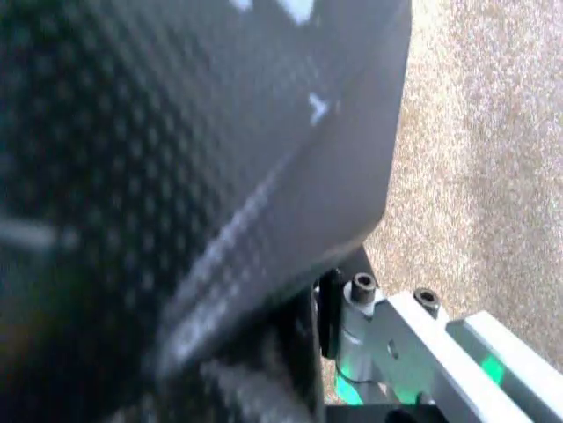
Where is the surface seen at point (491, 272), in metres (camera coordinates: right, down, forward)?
(0.252, 0.051, 0.336)

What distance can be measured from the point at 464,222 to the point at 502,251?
5.0 centimetres

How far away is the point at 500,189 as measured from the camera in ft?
1.16

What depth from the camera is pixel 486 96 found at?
0.38 meters

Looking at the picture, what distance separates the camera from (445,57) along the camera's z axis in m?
0.39

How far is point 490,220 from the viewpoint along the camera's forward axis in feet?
1.14

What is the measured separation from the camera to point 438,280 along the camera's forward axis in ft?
1.09

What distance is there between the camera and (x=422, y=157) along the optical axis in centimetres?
36.3

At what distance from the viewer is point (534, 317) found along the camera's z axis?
32.5 centimetres

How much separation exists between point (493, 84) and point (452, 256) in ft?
0.63

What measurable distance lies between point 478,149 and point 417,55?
12.3 centimetres

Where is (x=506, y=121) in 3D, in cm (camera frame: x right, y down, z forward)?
(29.7, -9.1, 37.0)

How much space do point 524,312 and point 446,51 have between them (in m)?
0.27

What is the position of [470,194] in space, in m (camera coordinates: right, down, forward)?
(0.239, -0.019, 0.354)

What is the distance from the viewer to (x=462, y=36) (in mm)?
393

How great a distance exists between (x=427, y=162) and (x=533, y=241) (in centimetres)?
14.1

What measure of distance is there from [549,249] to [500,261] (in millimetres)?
60

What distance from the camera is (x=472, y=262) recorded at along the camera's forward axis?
1.111 feet
